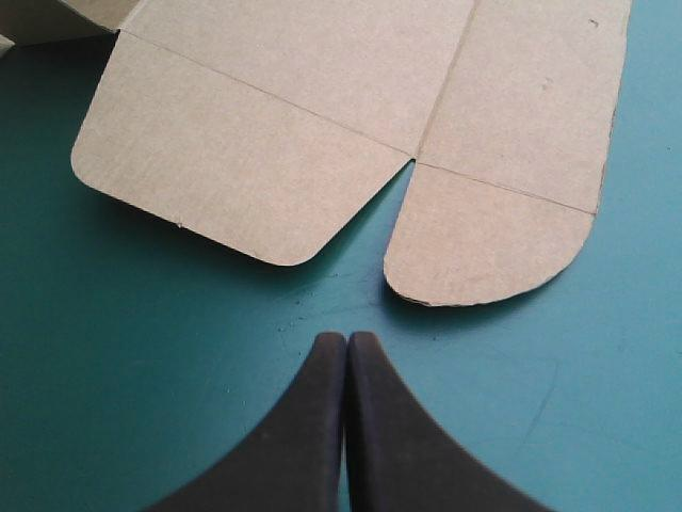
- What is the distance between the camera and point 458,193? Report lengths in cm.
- around 28.0 cm
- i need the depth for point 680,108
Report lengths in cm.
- around 31.9 cm
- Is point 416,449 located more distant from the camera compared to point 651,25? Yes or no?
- no
